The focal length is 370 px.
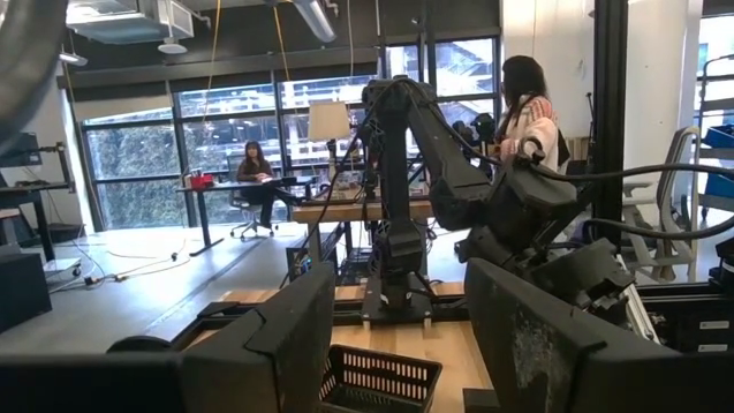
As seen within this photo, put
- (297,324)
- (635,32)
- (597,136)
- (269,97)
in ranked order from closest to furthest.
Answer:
(297,324) → (597,136) → (635,32) → (269,97)

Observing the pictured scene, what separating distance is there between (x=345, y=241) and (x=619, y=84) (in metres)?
2.723

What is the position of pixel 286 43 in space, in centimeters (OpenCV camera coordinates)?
(-90.2, -182.5, 418.9)

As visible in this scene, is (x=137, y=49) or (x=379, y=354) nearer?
(x=379, y=354)

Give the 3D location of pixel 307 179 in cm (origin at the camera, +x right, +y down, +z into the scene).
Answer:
(-68.6, -31.0, 430.3)

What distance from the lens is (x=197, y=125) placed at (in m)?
4.523

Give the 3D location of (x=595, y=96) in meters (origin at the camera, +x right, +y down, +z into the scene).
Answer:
(0.362, -0.175, 0.586)

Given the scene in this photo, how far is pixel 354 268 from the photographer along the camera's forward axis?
292.9 centimetres

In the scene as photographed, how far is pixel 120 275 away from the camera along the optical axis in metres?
3.787

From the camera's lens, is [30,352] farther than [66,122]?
No

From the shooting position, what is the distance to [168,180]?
468.3 centimetres

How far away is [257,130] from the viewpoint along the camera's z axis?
4454mm

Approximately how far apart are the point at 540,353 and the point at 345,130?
2.184 m

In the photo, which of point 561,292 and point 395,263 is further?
point 395,263

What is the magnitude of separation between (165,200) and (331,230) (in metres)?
2.886

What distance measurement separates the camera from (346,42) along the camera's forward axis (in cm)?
412.1

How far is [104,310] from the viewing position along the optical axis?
3051 mm

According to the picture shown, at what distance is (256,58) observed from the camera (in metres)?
4.289

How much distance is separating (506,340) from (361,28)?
441.5 cm

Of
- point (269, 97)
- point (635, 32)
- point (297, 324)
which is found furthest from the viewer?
point (269, 97)

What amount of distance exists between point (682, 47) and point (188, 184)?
16.347 feet

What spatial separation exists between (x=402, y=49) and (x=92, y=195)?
14.057 ft

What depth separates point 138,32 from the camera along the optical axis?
4.046m
